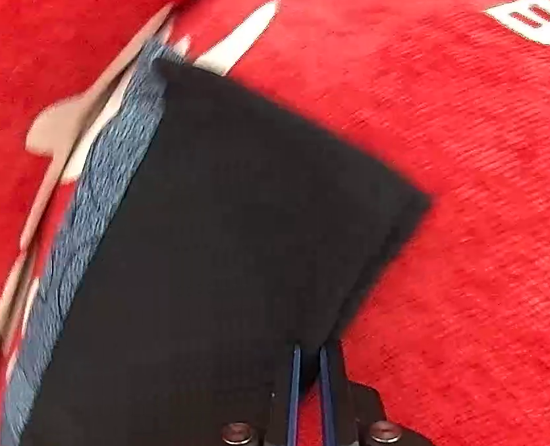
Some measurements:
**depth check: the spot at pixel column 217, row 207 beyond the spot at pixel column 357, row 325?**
yes

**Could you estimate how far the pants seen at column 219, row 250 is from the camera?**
about 15 cm

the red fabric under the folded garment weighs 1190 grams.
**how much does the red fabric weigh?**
the red fabric weighs 1190 grams.

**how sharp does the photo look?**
it's a bit soft and blurry, with little detail visible in the dark areas.

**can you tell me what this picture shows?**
a folded black piece of clothing with a blue-grey band along one edge lies on a red printed fabric, with gripper jaws reaching in from the bottom.

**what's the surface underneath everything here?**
a red printed fabric

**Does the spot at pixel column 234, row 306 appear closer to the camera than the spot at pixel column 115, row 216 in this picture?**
yes

